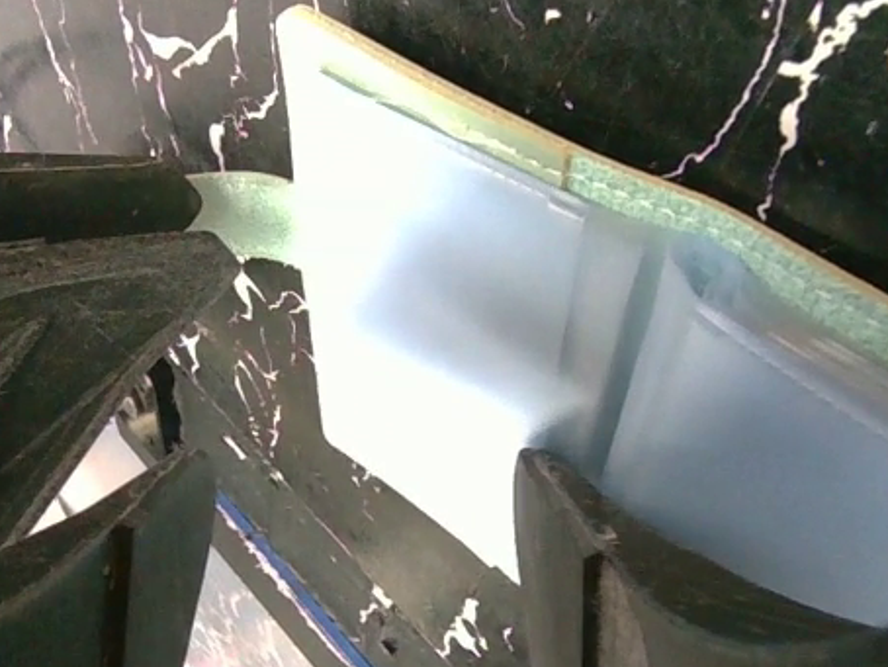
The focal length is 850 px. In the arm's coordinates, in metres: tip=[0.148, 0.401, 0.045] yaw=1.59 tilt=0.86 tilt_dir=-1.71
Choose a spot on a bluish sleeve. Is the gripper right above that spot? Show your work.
Bluish sleeve: at (452, 298)
Spot straight below the gripper: (437, 412)
Gap right in the picture ≈ 0.003 m
Gap up in the picture ≈ 0.029 m
Picture right, in the arm's axes = (cos(yaw), sin(yaw)) = (cos(1.59), sin(1.59)) = (-0.019, 1.000)
Picture up, in the arm's axes = (-sin(yaw), cos(yaw)) = (-1.000, -0.019)
Move = gap right × picture right + gap up × picture up = 0.003 × (-0.019, 1.000) + 0.029 × (-1.000, -0.019) = (-0.029, 0.002) m
Target = tip + move = (0.148, 0.401) + (-0.029, 0.002) = (0.119, 0.403) m
Length of the move = √((-0.029)² + 0.002²) = 0.029 m
Lined up (within 0.02 m)? 0.029 ≥ 0.02, so no
